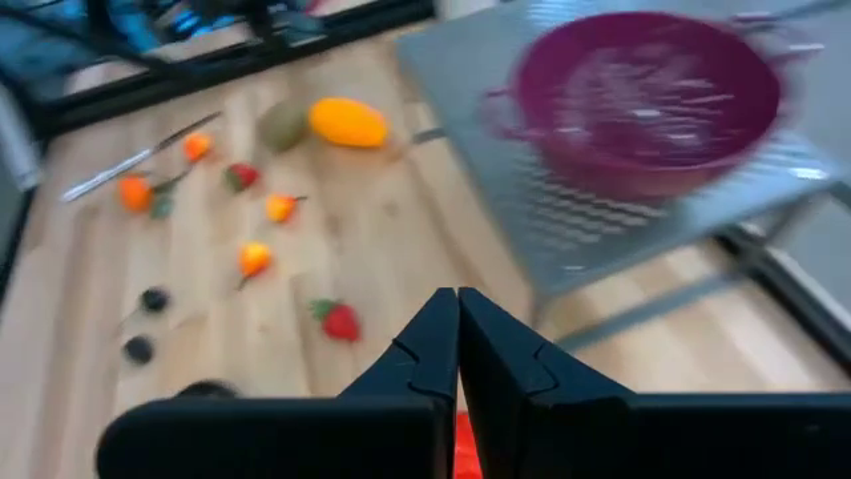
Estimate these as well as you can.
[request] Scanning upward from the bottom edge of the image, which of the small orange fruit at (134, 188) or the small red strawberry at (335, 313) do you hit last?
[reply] the small orange fruit
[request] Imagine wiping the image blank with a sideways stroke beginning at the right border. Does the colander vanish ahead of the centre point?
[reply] yes
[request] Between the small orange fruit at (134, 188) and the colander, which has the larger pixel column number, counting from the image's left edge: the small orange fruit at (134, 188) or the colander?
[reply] the colander
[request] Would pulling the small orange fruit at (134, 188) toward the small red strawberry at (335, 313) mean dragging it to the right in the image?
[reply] yes
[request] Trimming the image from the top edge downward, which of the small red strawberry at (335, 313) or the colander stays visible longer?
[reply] the small red strawberry
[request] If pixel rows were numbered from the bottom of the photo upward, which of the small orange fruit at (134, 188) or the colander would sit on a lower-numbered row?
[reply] the small orange fruit
